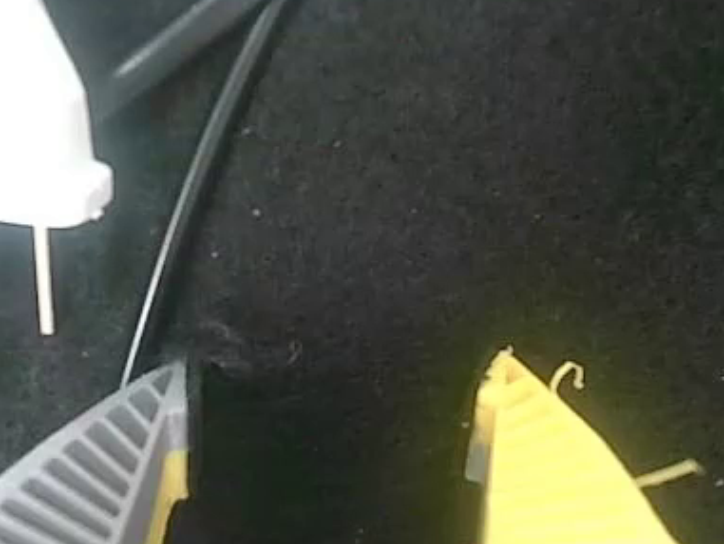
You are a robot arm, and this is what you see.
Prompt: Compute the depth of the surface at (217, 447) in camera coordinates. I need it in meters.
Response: About 0.118 meters.

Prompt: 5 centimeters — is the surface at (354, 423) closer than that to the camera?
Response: No.

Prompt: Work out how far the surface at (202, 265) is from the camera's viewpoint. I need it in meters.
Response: About 0.112 meters.

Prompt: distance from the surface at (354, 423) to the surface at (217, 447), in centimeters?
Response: About 1.9 centimeters.

